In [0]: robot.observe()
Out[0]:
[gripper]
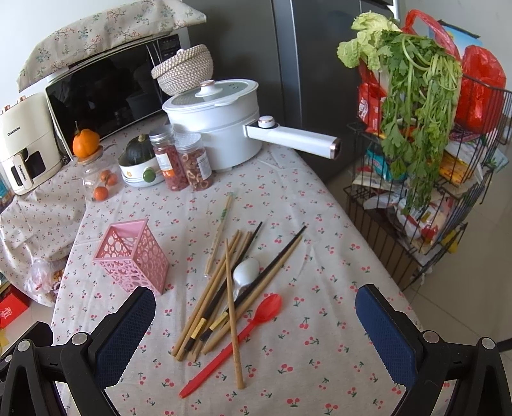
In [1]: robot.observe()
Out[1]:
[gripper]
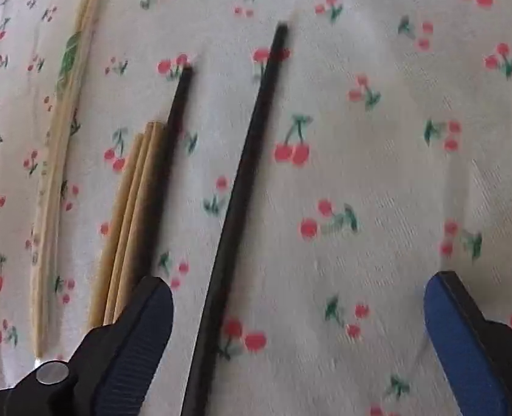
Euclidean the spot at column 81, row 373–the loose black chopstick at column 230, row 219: 3.0 inches
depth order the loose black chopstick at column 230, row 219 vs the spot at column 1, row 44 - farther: The spot at column 1, row 44
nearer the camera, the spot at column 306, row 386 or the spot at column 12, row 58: The spot at column 306, row 386
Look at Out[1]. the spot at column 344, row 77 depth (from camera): 5.7 inches
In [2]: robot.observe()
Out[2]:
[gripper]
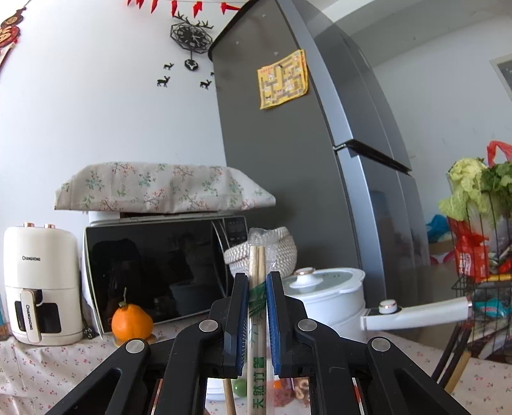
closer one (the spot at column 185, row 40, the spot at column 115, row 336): The spot at column 115, row 336
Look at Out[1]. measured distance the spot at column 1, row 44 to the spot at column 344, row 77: 8.6 inches
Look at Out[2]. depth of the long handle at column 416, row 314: 12.3 inches
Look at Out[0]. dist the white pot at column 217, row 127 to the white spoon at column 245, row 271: 12.2 inches
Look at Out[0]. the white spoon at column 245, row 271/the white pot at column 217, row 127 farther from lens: The white pot
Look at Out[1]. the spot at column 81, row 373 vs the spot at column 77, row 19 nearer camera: The spot at column 81, row 373
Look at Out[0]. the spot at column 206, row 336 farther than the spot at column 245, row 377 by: 1.6 inches
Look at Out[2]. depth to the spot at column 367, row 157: 27.5 inches
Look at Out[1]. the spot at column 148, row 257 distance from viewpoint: 6.2 inches
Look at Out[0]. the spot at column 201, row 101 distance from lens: 18.4 inches
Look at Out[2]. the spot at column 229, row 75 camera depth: 42.3 inches
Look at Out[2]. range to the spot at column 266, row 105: 34.0 inches
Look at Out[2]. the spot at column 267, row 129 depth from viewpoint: 34.8 inches
